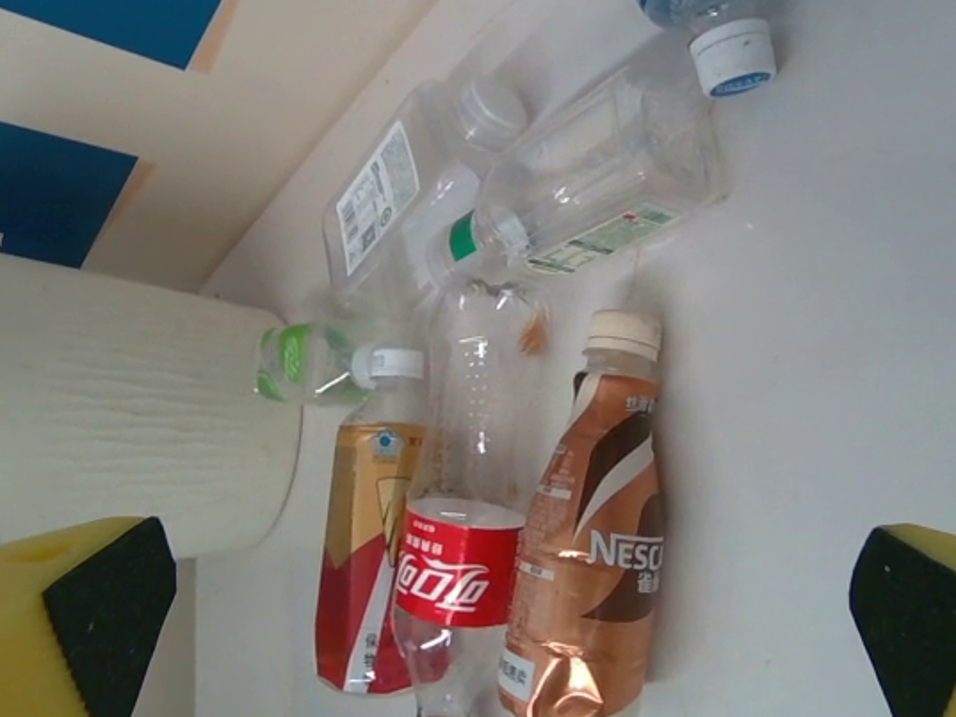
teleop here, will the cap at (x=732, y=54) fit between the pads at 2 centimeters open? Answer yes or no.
No
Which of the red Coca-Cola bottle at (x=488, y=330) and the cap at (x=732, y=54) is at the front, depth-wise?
The cap
